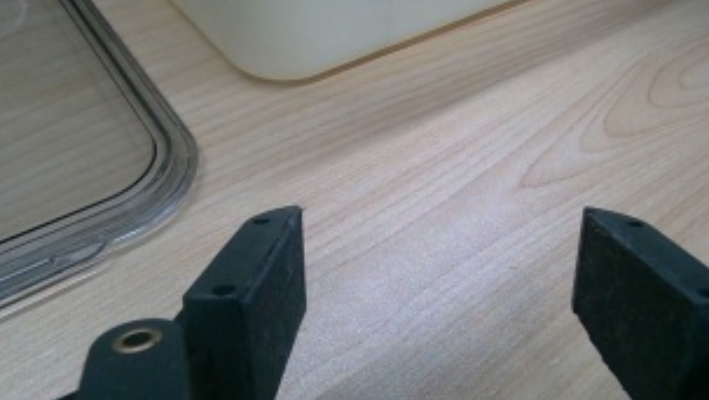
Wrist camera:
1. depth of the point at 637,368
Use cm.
7.6 centimetres
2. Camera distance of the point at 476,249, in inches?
5.7 inches
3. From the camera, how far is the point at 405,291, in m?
0.136 metres
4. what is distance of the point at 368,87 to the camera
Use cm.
19.6 centimetres
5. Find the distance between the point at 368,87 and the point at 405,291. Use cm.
9.1 centimetres
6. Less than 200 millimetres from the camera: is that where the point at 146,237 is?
Yes
